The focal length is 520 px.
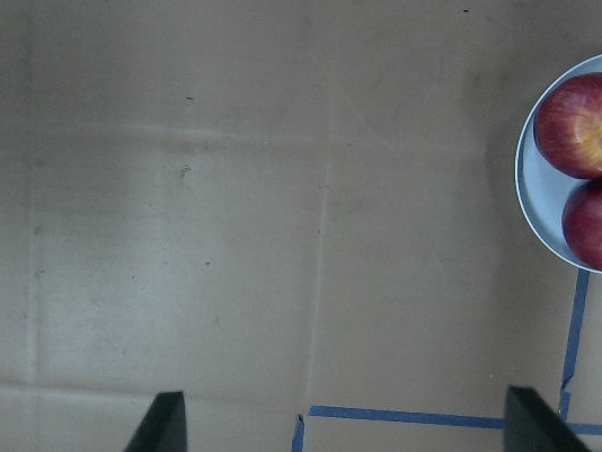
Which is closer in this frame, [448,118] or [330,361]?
[448,118]

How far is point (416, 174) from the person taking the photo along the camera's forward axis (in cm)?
44.1

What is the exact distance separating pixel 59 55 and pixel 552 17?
1.328ft

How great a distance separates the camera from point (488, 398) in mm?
471

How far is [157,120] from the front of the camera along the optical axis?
0.43 m

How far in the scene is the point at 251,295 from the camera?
45.6 cm

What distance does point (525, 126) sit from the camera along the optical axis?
419 mm

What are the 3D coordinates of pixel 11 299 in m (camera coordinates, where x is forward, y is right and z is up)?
(0.456, -0.251, -0.064)

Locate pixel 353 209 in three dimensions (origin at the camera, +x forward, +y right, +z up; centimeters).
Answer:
(44.5, 4.5, 1.4)

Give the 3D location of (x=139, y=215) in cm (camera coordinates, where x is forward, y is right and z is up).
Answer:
(44.6, -13.8, 0.9)

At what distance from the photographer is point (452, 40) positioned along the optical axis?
1.392ft

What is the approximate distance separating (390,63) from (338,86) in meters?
0.05

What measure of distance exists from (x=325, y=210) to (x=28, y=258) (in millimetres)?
258

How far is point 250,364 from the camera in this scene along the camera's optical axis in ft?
1.53

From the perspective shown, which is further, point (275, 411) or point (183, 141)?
point (275, 411)

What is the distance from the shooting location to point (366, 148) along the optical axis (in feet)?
1.44

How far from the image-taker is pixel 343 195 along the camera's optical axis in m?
0.44

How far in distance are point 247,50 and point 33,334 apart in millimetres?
308

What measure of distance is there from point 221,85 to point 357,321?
0.765 feet

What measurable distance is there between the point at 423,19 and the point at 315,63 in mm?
95

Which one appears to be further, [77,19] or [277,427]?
[277,427]
